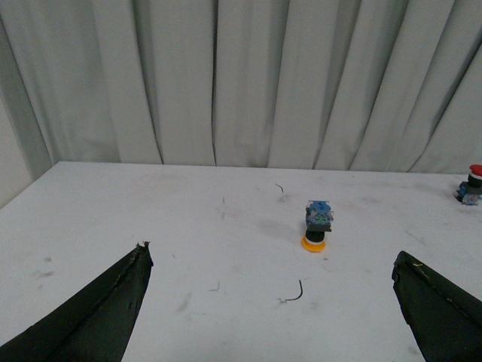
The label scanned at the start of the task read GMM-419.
Do we move right or left to line up with the yellow button at x=317, y=225? Use a full sentence.
Answer: With the gripper as reference, the yellow button at x=317, y=225 sits to the right.
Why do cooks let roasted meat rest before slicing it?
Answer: Resting helps the meat hold on to its juices when it is cut.
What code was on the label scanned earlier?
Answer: The label scanned earlier read GMM-419.
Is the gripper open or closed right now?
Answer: It is open
How much more must the gripper move forward for its fingers to be level with the yellow button at x=317, y=225? Give it in cm. A rough figure will do. Use a full sentence.
Answer: The approach-axis offset between the TCP and the yellow button at x=317, y=225 is 28cm.
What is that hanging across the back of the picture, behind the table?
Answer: A pale, pleated curtain
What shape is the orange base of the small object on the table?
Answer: Round
